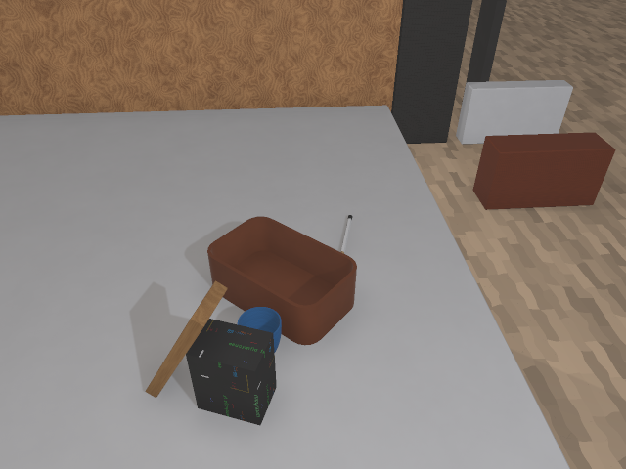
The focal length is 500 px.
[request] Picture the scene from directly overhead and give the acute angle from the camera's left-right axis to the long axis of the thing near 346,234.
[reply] ~79°.
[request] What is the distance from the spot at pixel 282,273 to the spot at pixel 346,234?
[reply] ~0.13m.
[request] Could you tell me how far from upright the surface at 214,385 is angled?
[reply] ~0°.
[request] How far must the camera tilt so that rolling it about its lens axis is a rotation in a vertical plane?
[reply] ~37°.
